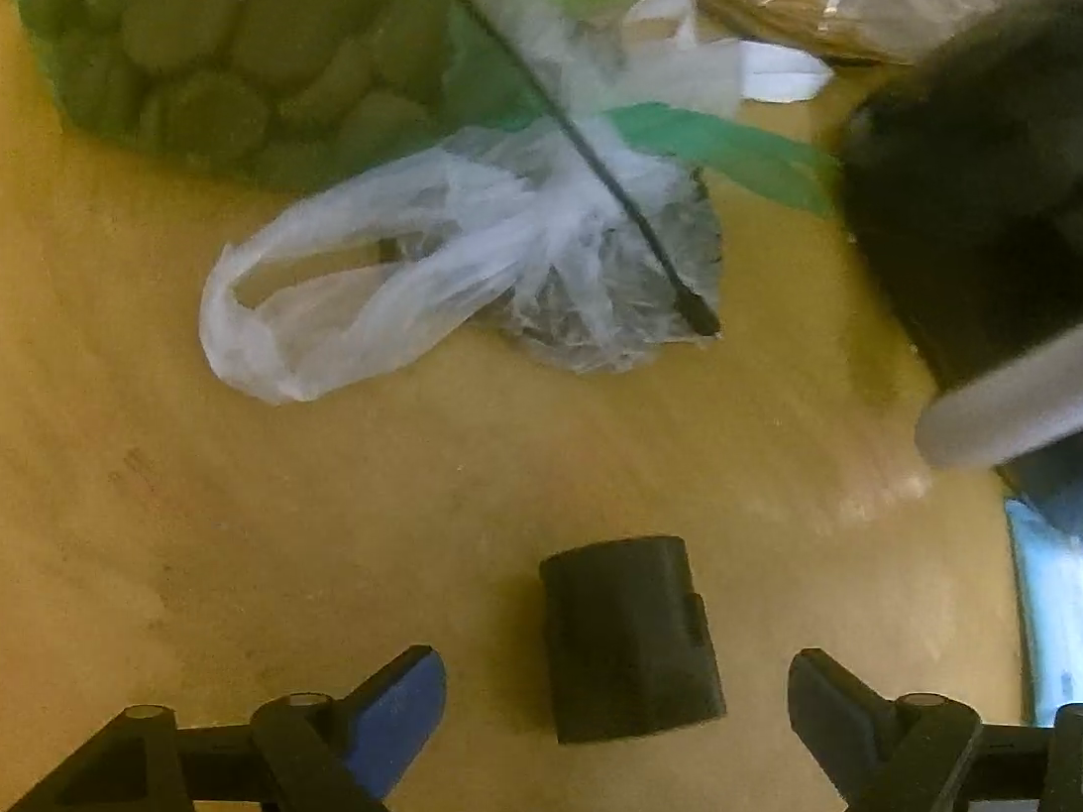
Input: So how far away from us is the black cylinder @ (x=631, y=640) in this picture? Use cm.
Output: Around 16.5 centimeters
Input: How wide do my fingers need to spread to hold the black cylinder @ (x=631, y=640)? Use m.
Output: Around 0.039 meters
